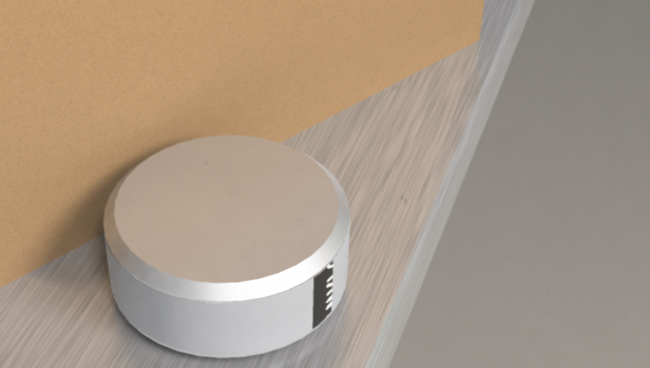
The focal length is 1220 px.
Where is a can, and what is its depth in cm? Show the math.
Pixel: (228, 245)
Opposite edges: (106, 246), (348, 246)
Span in pixels = 348 − 106 = 242 px
True span ≈ 8.1 cm
Depth = focal length × true span / span in pixels = 1220 × 8.1 / 242 = 40.8 cm
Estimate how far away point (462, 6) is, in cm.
54.2
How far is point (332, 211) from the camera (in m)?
0.419
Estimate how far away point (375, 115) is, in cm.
51.9
